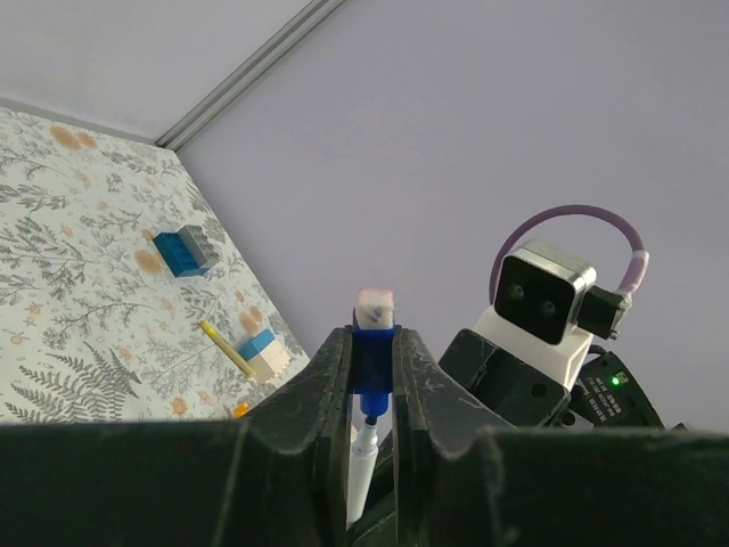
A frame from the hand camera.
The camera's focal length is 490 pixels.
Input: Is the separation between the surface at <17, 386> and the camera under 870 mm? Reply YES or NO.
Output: YES
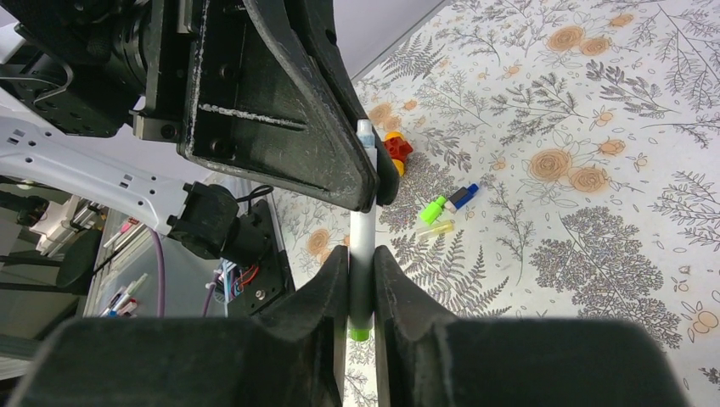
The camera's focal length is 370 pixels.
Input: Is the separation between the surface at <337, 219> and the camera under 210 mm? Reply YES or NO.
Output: NO
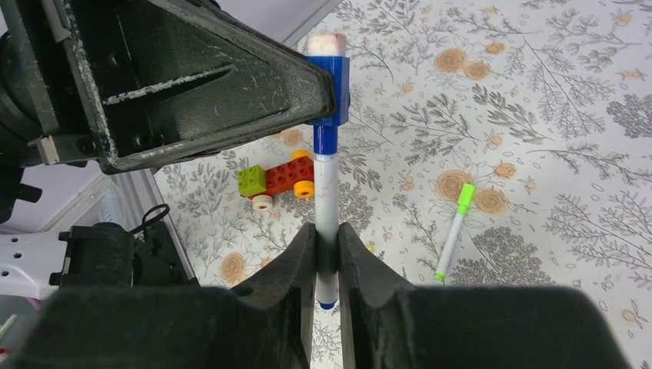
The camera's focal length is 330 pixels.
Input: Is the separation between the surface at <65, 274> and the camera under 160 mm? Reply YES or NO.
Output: NO
